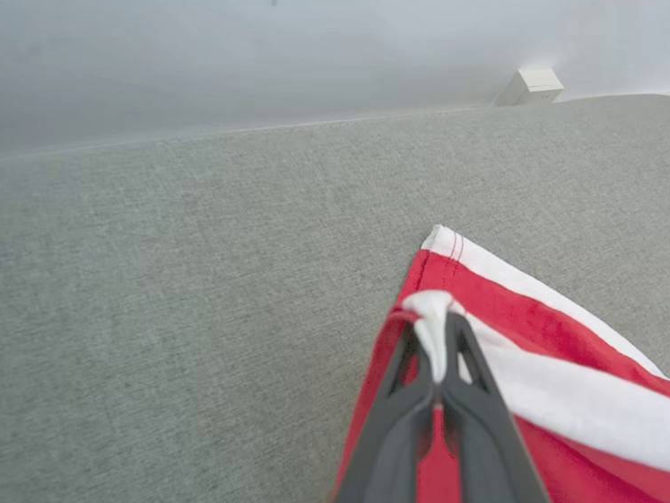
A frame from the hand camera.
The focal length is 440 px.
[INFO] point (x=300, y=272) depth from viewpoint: 22.9 cm
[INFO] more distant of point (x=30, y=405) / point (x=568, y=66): point (x=568, y=66)
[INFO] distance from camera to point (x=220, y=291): 21.6 cm
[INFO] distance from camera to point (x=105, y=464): 17.2 cm
